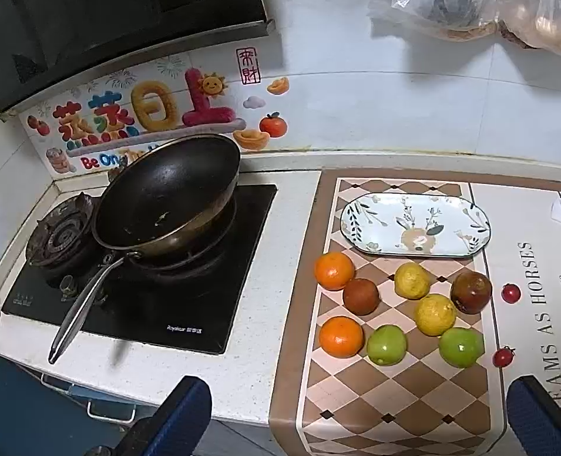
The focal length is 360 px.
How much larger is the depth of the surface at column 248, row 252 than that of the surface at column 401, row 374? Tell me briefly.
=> Around 0.221 metres deeper.
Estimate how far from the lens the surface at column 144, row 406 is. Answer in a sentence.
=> I'd say 0.537 metres.
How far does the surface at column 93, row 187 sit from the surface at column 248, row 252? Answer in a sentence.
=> I get 0.621 metres.
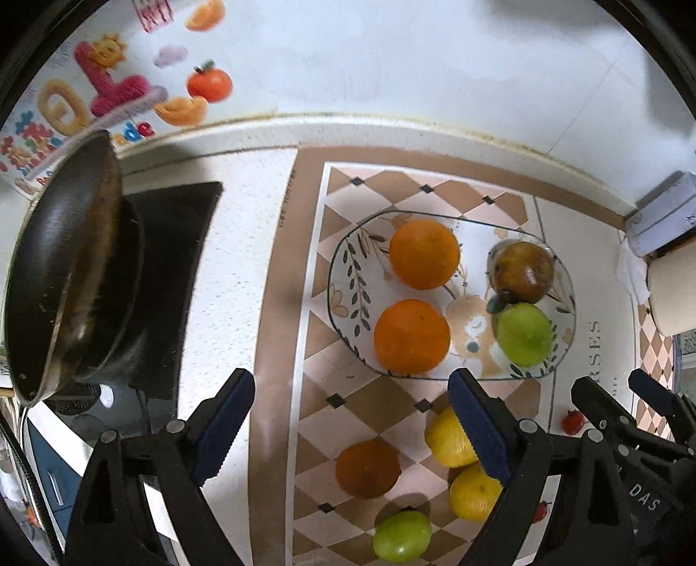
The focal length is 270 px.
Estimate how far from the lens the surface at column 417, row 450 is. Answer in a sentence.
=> I'd say 0.221 metres.
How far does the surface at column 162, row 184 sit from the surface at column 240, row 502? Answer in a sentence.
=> I get 0.434 metres.
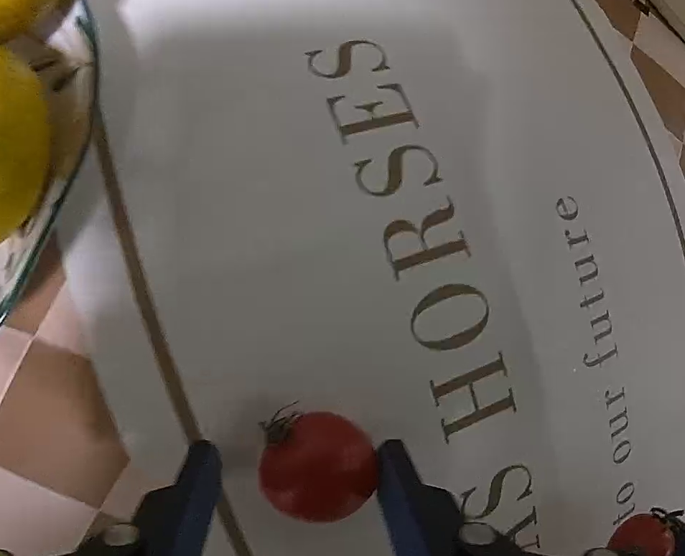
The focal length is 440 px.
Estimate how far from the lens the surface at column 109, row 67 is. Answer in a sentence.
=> I'd say 0.128 metres.
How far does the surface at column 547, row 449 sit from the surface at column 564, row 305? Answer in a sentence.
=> I get 0.052 metres.
